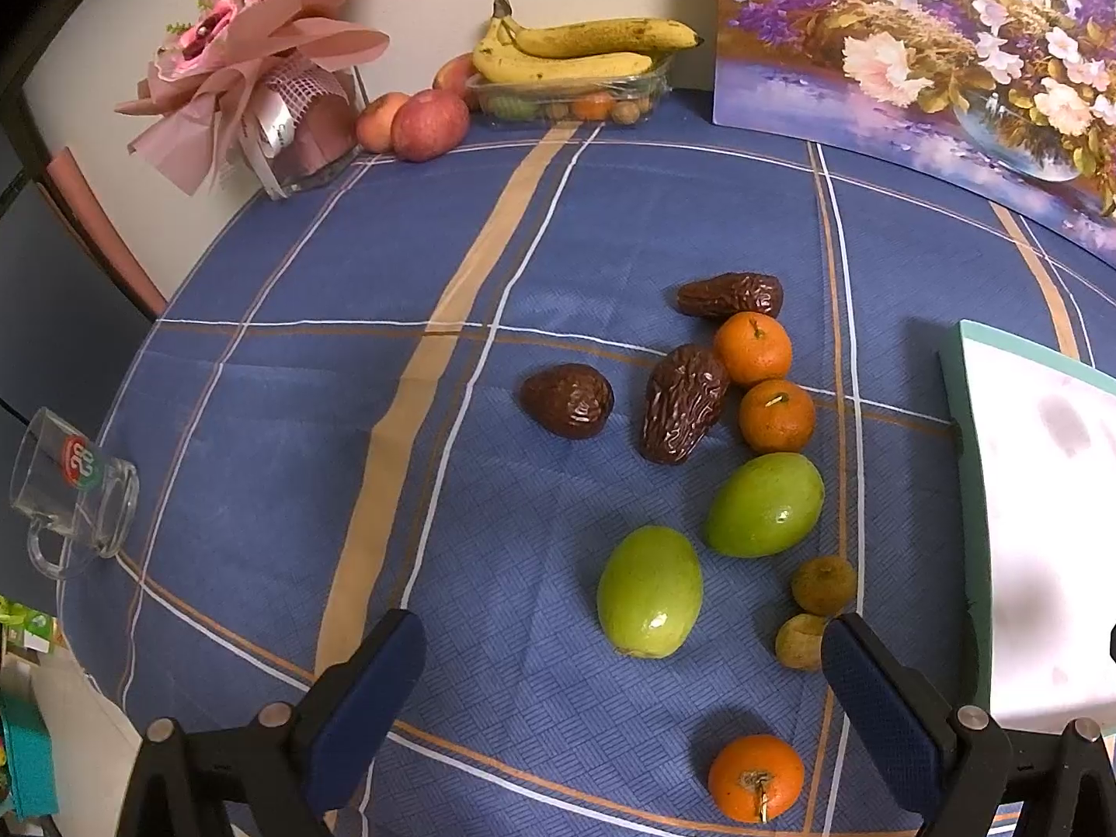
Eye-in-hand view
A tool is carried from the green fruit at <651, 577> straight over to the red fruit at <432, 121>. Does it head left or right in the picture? Left.
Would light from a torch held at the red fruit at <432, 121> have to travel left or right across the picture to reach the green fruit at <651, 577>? Right.
